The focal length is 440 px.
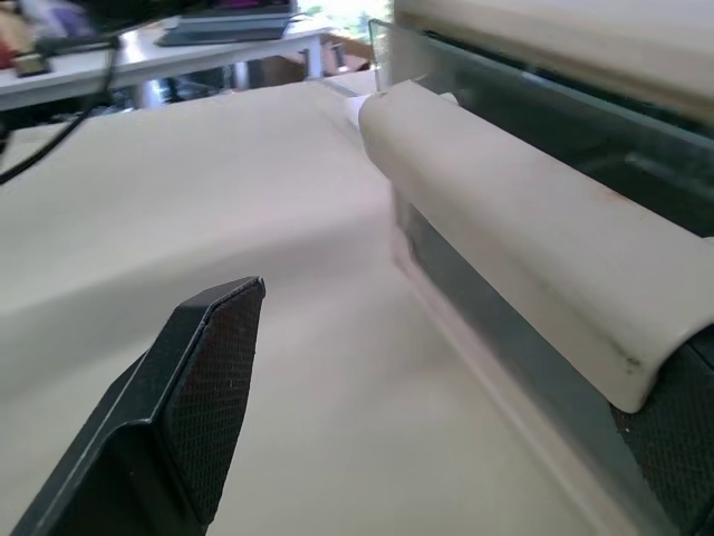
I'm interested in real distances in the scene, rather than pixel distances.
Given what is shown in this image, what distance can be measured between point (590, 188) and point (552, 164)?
13 millimetres

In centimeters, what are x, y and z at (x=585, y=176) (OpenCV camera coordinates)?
(5.6, -2.2, 10.5)

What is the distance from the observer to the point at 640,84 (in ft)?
0.328

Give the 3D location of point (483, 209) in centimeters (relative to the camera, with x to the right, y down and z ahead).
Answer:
(3.3, -1.5, 11.1)

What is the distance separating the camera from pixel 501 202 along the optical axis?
0.355 feet

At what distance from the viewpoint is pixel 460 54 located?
0.513 ft

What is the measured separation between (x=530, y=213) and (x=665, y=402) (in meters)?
0.049

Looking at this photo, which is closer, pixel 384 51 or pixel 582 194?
pixel 582 194

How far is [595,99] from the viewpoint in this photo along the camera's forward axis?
11.0 cm

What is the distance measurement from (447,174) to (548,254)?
42mm

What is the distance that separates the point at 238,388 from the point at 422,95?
126 millimetres

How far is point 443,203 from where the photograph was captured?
5.02 inches

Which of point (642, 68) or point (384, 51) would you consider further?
point (384, 51)

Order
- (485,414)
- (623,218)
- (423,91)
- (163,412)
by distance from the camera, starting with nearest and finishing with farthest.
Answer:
1. (163,412)
2. (623,218)
3. (423,91)
4. (485,414)

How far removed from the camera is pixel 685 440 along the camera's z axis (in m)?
0.064

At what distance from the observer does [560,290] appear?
0.087 m

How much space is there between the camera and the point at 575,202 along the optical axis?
3.94 inches

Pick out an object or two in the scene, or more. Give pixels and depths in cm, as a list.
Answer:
- long white handle [502, 223]: 10.5 cm
